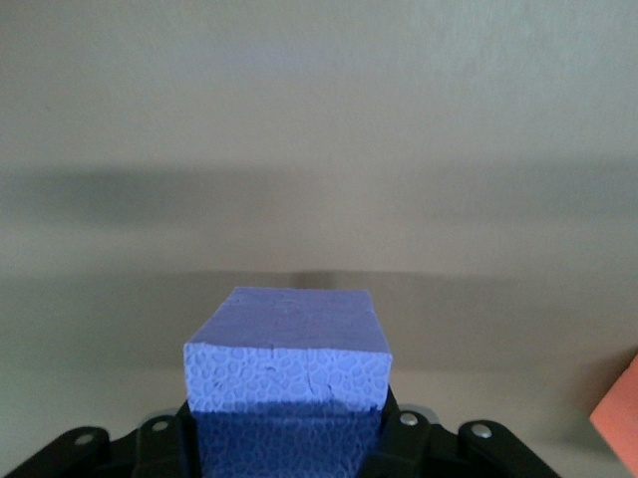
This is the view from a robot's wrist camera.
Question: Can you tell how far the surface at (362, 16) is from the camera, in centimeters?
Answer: 17.1 centimeters, roughly.

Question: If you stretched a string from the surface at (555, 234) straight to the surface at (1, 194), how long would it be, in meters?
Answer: It comes to 0.300 meters.

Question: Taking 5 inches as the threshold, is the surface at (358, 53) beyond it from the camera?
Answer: yes

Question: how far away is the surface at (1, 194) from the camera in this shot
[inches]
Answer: 8.3 inches, roughly.

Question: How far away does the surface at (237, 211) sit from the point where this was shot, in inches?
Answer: The surface at (237, 211) sits about 8.1 inches away.

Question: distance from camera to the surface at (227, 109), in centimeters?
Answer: The surface at (227, 109) sits about 18.8 centimeters away.

